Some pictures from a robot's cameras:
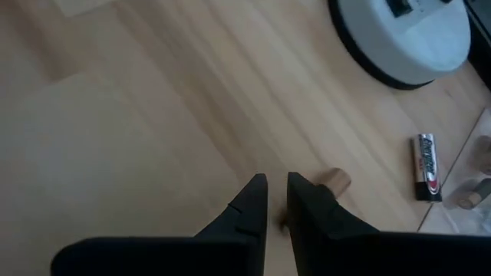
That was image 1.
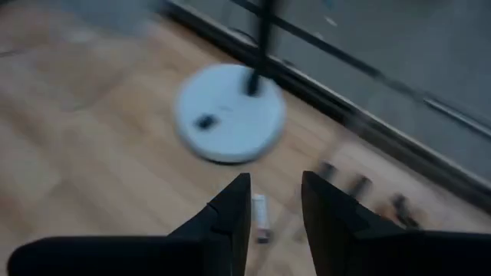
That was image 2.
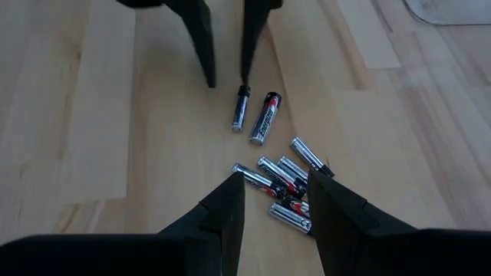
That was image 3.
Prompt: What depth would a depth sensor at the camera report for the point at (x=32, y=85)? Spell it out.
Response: Twenty-one centimetres.

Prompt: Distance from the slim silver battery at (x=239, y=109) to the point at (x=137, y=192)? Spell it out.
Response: Ten centimetres.

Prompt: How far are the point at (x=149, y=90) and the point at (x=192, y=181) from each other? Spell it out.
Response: Nine centimetres.

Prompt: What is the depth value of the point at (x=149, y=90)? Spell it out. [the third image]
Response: Twenty-two centimetres.

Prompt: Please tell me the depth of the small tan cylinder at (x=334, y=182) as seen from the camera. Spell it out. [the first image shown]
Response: Fifteen centimetres.

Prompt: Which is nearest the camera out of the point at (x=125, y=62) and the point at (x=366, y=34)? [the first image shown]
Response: The point at (x=125, y=62).

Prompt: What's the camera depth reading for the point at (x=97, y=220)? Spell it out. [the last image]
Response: Seventeen centimetres.

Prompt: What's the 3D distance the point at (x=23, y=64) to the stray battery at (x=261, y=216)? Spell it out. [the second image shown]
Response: Thirty-seven centimetres.

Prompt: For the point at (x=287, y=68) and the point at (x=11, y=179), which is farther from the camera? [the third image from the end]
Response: The point at (x=287, y=68).

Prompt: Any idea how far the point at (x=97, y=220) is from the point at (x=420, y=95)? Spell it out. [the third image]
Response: Thirty-one centimetres.

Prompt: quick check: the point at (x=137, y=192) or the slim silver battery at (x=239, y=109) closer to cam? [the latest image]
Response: The point at (x=137, y=192).

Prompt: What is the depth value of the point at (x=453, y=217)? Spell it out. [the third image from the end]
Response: Nineteen centimetres.

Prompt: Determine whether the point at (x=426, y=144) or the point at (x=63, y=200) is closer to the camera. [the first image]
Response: The point at (x=63, y=200).

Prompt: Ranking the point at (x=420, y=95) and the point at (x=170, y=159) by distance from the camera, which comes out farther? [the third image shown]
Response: The point at (x=420, y=95).

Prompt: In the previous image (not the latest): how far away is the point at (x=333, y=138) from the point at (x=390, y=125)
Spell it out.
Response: Seven centimetres.

